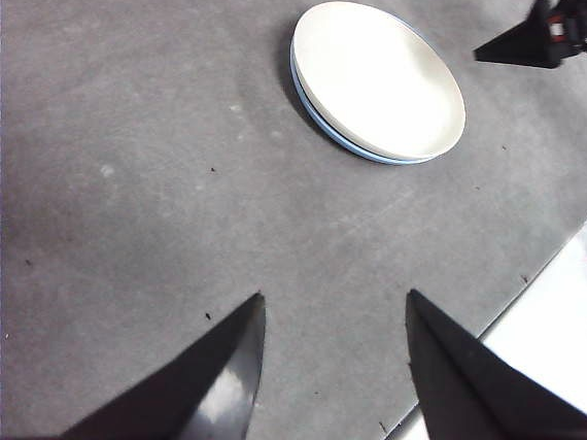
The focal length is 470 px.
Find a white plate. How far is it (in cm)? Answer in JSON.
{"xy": [376, 81], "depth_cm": 51.9}
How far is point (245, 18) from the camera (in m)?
0.486
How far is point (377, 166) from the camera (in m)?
0.475
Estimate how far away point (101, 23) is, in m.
0.414
